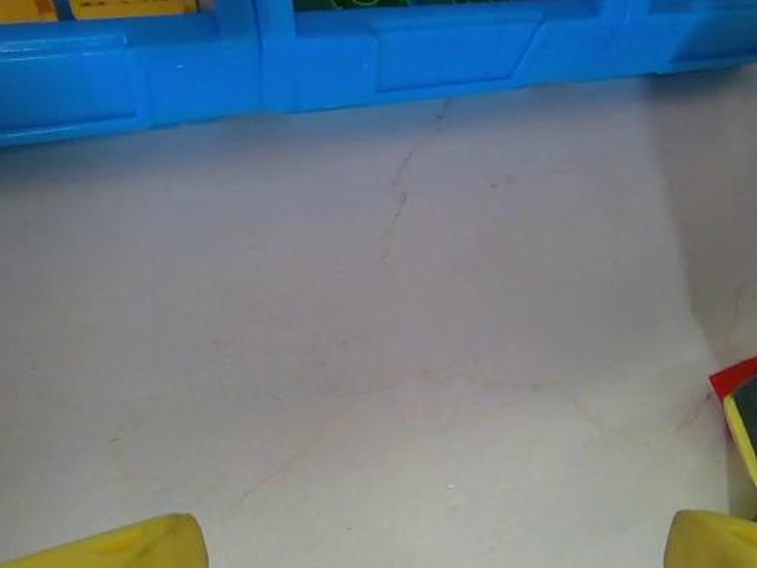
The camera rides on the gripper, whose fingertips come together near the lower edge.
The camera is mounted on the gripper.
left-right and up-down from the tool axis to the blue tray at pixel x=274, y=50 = left: 5.4 cm and up: 7.6 cm
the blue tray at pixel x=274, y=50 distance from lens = 19.0 cm
